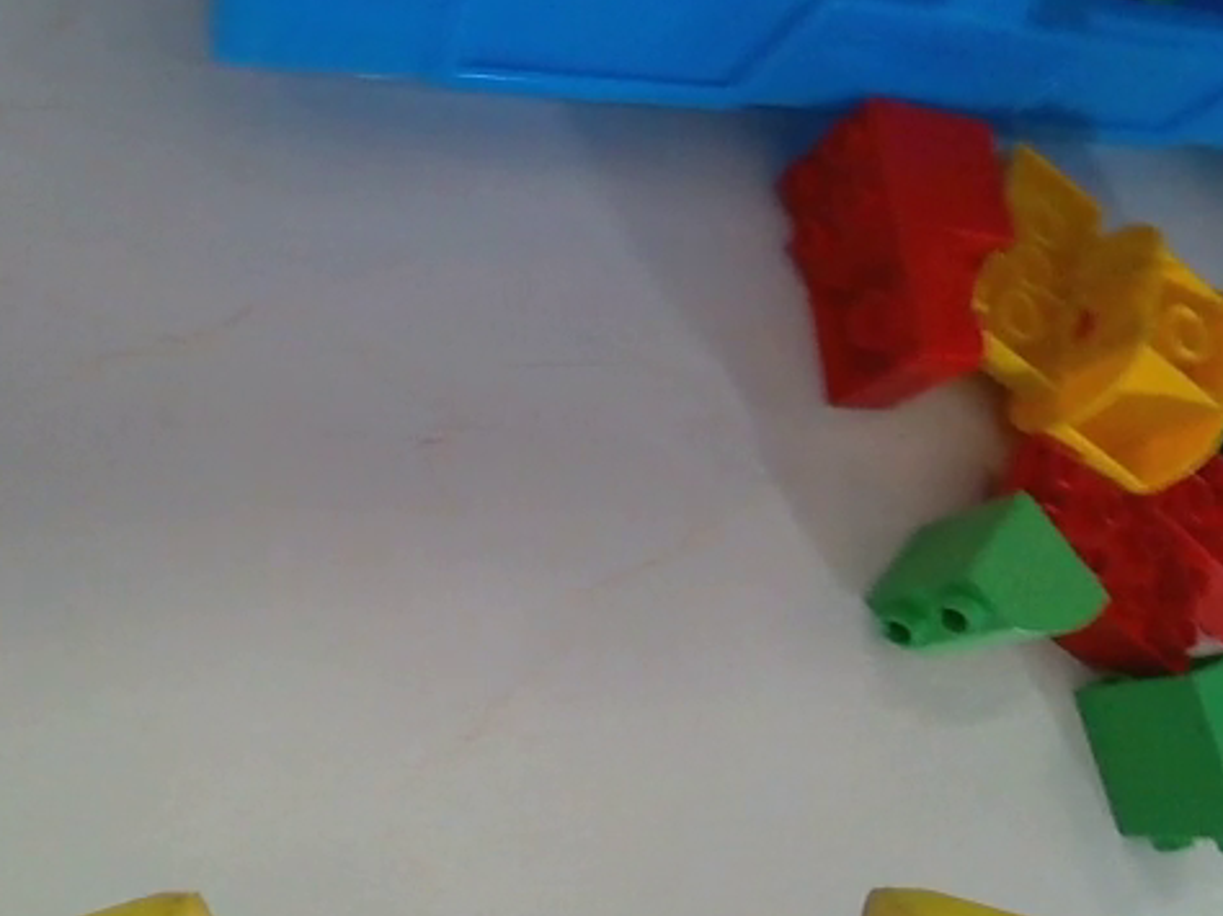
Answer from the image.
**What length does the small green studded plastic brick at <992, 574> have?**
Approximately 4.5 cm

